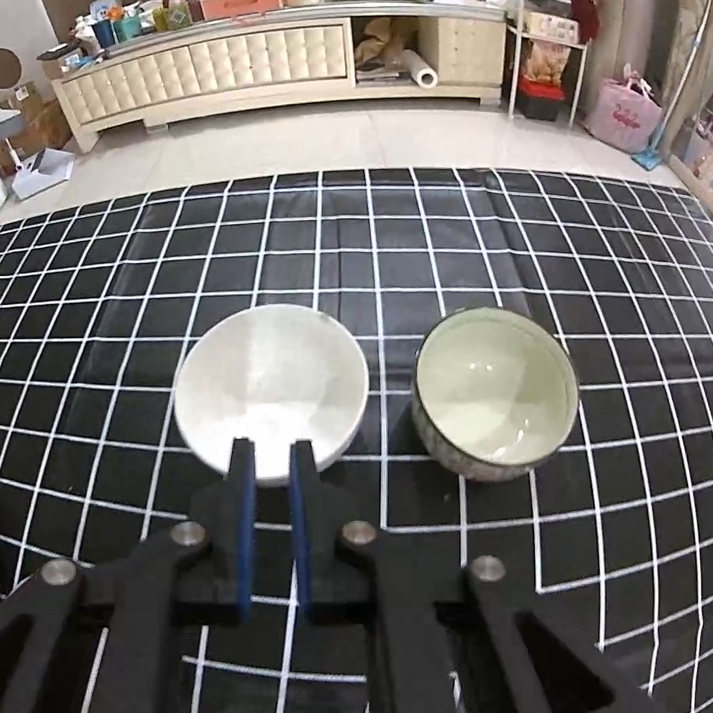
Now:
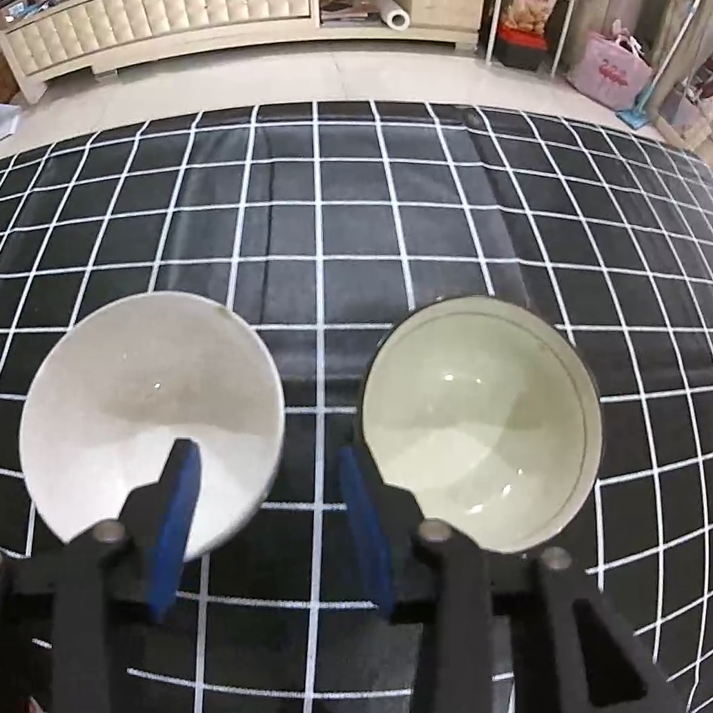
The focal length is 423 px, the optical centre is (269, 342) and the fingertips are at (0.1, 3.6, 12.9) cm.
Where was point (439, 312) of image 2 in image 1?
[462, 319]
